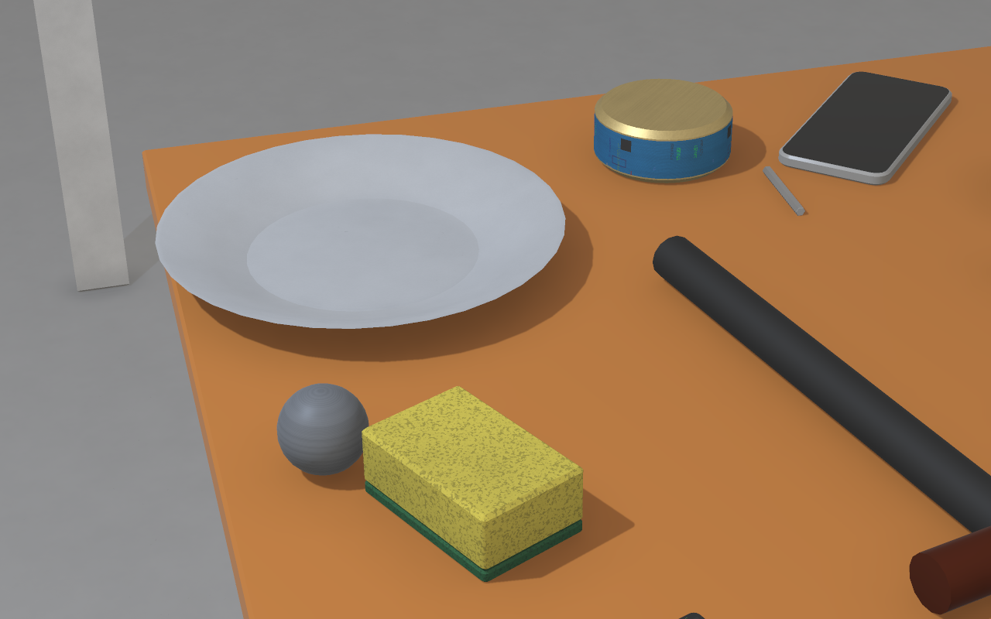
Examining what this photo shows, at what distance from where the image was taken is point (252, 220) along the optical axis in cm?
105.2

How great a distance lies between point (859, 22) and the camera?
322.3cm

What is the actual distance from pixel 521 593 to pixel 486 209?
0.33 metres

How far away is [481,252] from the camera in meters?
1.02

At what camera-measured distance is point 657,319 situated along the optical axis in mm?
966

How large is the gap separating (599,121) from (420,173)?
0.377 feet

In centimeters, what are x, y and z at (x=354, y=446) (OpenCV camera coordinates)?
(-6.4, 6.3, 83.1)

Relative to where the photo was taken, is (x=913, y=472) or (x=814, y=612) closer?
(x=814, y=612)

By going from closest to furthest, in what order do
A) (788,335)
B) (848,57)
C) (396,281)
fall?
(788,335) → (396,281) → (848,57)

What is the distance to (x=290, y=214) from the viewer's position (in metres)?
1.06

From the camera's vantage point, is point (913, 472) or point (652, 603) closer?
point (652, 603)

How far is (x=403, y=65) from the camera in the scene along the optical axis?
308.2cm

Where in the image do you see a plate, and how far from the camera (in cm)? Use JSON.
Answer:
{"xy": [360, 231], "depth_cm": 104.5}

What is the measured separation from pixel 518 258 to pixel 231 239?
16.7cm

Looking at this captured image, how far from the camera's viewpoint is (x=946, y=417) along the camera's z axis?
34.80 inches

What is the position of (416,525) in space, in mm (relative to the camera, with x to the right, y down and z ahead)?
(-35, 96, 810)

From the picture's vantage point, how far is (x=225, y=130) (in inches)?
112.96

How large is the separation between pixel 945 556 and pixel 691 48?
2.45 m
